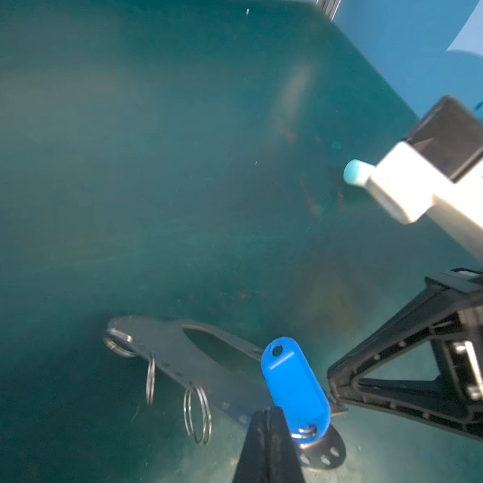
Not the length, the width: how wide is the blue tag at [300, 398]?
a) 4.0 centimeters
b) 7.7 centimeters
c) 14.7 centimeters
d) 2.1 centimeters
d

